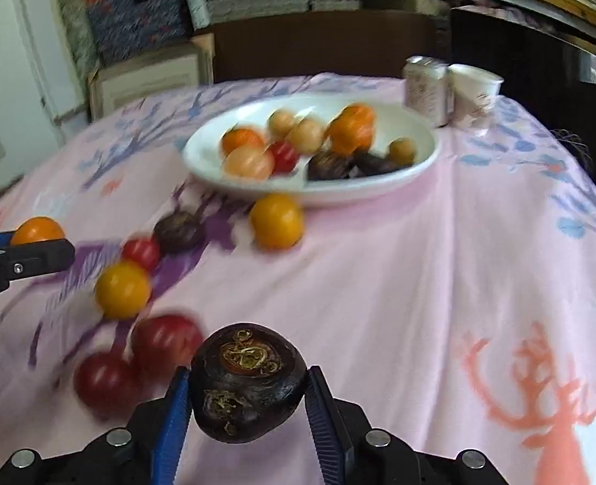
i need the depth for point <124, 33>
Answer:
46.7 inches
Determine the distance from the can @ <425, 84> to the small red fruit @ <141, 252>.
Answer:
15.2 inches
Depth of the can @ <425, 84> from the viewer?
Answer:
14.8 inches
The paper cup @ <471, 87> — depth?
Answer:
13.7 inches
